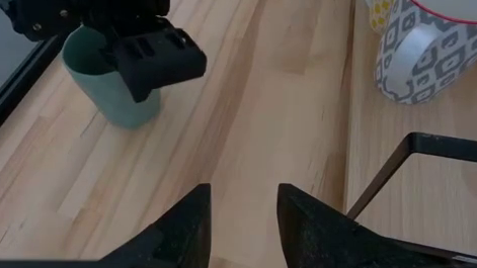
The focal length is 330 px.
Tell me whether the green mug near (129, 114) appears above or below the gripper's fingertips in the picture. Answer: above
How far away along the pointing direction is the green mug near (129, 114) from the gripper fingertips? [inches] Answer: 9.8 inches
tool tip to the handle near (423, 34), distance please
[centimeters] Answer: 21.6 centimeters
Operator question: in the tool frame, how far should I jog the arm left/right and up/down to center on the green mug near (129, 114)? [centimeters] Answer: left 11.0 centimeters, down 3.6 centimeters
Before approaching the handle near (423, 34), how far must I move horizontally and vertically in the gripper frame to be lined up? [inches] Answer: right 5.5 inches, up 2.0 inches
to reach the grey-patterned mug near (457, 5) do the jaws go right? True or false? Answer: true
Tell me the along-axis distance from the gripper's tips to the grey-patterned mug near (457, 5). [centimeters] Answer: 18.1 centimeters
